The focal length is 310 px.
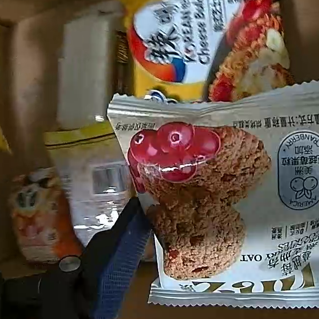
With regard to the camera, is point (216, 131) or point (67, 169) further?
point (67, 169)

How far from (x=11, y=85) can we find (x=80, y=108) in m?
0.127

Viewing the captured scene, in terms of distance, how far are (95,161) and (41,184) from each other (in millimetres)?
77

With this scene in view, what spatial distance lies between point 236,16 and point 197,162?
0.381 ft

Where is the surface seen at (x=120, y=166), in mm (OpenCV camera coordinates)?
(-26, 5, 203)

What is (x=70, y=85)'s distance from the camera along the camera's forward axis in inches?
8.17

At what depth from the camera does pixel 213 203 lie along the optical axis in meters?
0.102

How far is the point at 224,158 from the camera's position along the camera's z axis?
0.096 metres

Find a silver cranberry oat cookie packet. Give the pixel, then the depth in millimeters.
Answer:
(235, 188), 98 millimeters

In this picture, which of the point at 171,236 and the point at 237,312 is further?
the point at 237,312

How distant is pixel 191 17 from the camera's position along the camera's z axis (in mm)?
177

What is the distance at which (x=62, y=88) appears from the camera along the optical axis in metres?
0.214

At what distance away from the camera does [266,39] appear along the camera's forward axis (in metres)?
0.162

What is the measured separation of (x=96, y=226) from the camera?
0.690 feet

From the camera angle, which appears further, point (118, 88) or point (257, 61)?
point (118, 88)

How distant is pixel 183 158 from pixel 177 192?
1.2cm

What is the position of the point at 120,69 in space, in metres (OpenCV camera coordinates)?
(-0.030, -0.063, 0.213)

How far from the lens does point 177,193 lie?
10.3 cm
